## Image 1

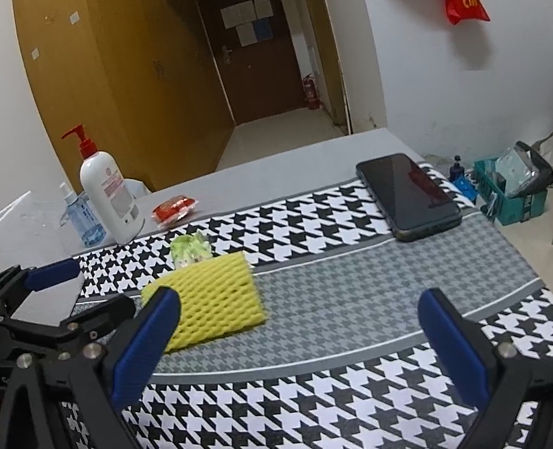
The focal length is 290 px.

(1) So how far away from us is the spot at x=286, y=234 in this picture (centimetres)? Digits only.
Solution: 32
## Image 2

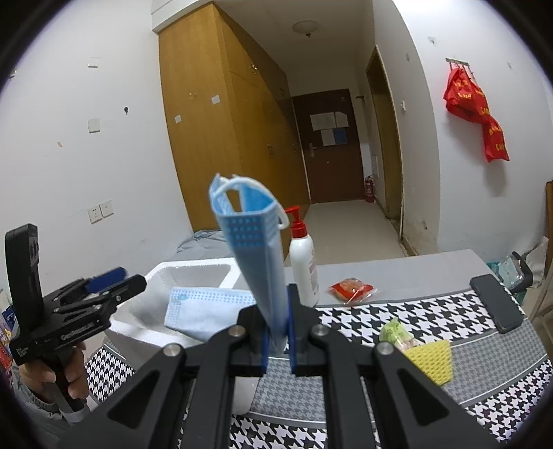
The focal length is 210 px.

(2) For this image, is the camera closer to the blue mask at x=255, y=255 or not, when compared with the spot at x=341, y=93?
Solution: Yes.
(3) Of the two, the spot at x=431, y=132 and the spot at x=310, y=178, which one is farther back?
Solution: spot at x=310, y=178
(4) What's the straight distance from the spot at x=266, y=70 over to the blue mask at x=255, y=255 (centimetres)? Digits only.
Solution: 277
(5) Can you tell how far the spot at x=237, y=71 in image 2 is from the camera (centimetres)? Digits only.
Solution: 132
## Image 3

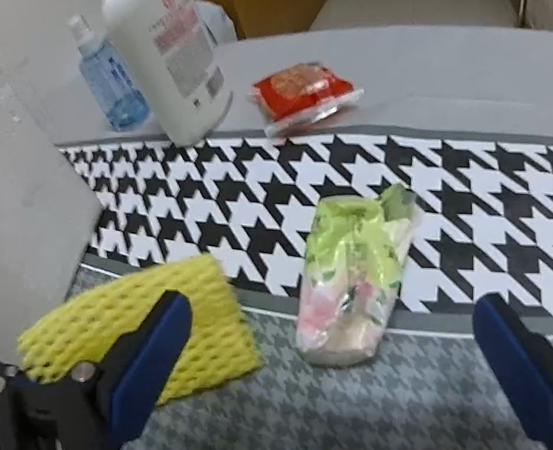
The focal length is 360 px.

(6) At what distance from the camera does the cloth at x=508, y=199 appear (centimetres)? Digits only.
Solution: 17
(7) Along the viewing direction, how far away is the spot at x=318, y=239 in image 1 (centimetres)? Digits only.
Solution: 30
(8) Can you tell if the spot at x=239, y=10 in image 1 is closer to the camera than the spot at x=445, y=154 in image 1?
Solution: No.
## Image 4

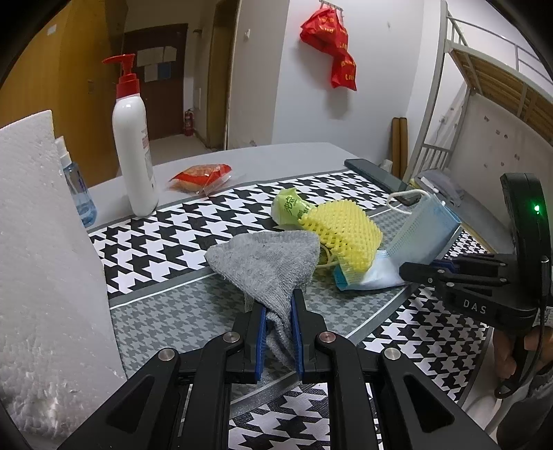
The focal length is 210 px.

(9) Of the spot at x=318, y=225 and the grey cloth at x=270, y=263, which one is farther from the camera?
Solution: spot at x=318, y=225
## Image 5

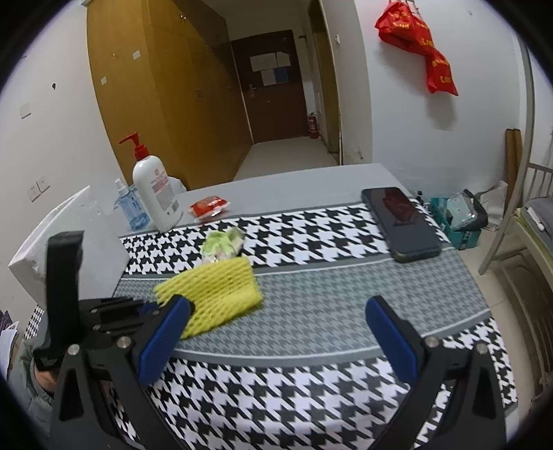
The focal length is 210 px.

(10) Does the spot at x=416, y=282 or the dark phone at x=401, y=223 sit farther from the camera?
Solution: dark phone at x=401, y=223
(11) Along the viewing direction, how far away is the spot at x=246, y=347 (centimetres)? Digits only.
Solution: 18
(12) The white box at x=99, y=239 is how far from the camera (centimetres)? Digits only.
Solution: 25
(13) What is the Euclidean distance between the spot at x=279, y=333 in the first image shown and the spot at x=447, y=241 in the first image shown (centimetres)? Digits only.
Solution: 18
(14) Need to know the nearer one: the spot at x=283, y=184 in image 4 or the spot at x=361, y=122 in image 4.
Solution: spot at x=283, y=184 in image 4
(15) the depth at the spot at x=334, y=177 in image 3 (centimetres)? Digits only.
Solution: 22
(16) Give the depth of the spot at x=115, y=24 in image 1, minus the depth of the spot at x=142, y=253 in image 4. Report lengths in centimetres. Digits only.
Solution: 98
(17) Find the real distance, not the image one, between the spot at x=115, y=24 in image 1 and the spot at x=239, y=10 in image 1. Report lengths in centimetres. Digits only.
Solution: 236
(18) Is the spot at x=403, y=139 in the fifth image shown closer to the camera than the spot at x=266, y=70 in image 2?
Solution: Yes.
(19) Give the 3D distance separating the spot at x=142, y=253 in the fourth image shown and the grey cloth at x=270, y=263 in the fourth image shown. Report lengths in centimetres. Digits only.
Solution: 15
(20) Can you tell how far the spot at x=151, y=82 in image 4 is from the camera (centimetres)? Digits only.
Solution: 218
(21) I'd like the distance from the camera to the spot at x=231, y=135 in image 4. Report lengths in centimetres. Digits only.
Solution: 178
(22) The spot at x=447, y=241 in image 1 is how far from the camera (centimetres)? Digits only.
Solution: 24
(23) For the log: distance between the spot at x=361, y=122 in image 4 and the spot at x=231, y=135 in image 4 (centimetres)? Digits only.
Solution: 118
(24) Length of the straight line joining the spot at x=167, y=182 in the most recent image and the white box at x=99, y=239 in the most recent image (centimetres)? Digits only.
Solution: 17
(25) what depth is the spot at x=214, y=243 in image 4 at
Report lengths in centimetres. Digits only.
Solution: 21
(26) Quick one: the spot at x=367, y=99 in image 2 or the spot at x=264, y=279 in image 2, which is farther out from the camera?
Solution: spot at x=367, y=99 in image 2
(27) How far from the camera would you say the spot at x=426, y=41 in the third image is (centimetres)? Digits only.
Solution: 28
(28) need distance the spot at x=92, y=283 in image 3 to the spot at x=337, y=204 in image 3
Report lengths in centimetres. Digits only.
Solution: 19
